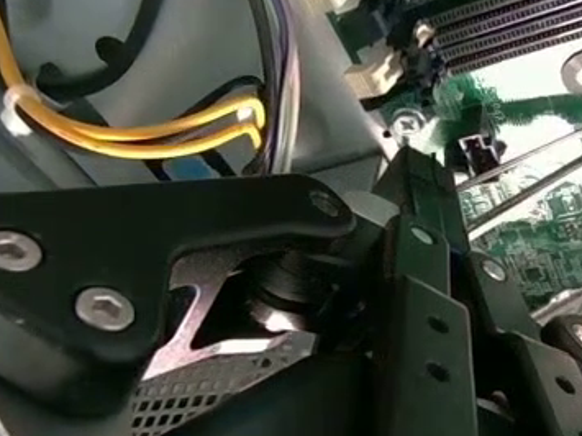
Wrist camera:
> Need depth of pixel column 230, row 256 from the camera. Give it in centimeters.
10 cm.
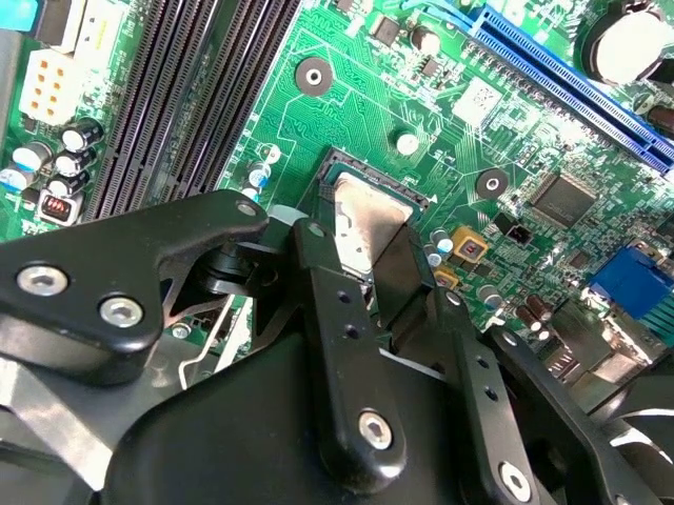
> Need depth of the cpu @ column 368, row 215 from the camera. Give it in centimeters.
15 cm.
